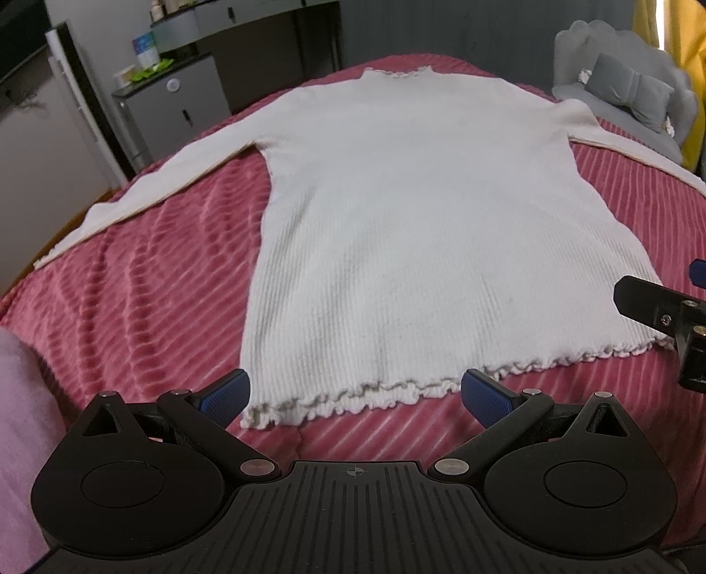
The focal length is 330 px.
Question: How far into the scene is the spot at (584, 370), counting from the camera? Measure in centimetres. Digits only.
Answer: 20.6

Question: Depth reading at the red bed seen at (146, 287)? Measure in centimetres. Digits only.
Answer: 28.9

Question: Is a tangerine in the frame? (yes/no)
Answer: no

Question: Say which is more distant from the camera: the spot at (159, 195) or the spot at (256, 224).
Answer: spot at (159, 195)

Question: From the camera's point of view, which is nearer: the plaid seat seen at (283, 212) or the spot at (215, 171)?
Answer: not in frame

